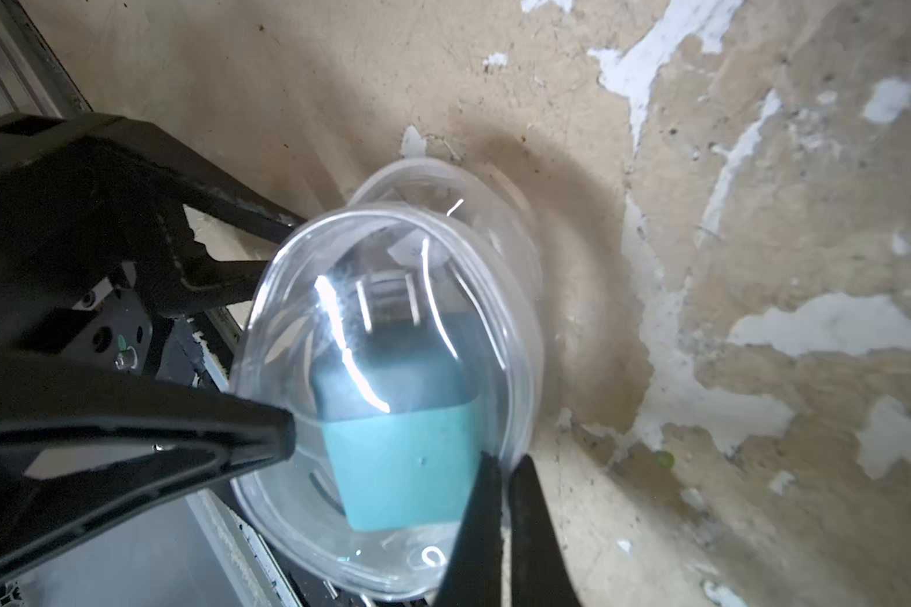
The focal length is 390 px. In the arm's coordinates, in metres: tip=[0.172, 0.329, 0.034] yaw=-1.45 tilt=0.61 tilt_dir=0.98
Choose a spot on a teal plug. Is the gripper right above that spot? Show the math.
Teal plug: pixel (407, 471)
Going straight down, the gripper lands at: (544, 429)
Offset right in the picture ≈ -0.019 m
Offset up in the picture ≈ 0.003 m
Picture right, in the arm's axes = (cos(yaw), sin(yaw)) = (cos(-1.45), sin(-1.45)) = (0.121, -0.993)
Picture up, in the arm's axes = (-sin(yaw), cos(yaw)) = (0.993, 0.121)
Move = offset right · picture right + offset up · picture up = -0.019 · (0.121, -0.993) + 0.003 · (0.993, 0.121) = (0.001, 0.019) m
Target = tip + move = (0.172, 0.329) + (0.001, 0.019) = (0.173, 0.348) m
Distance to move = √(0.001² + 0.019²) = 0.019 m
Lined up (within 0.02 m)? 0.019 < 0.02, so yes
